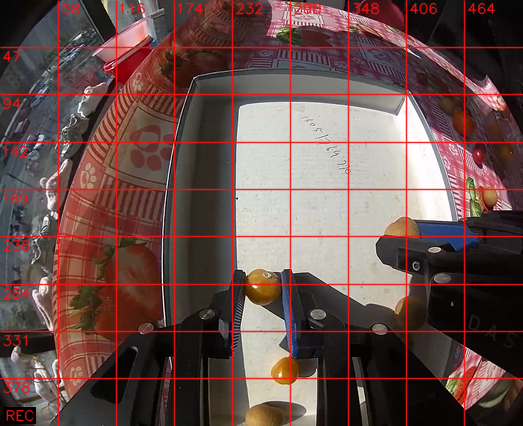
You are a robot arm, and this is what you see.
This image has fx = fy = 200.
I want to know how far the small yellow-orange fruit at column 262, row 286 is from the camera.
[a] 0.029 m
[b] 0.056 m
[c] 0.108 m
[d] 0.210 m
c
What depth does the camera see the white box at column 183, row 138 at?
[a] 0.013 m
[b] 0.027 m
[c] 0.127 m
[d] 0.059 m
c
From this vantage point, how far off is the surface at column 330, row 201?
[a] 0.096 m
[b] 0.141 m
b
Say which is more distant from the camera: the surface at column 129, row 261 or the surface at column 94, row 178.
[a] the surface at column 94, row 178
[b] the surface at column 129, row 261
b
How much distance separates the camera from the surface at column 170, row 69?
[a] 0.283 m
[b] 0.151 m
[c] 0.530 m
b
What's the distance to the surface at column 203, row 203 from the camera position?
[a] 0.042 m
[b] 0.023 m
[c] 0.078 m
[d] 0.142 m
d
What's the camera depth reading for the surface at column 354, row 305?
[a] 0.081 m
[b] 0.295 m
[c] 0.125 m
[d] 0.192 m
c
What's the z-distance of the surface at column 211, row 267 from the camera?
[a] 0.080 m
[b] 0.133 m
b
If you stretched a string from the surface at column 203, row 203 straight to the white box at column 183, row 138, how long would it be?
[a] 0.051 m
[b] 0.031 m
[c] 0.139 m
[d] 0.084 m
a
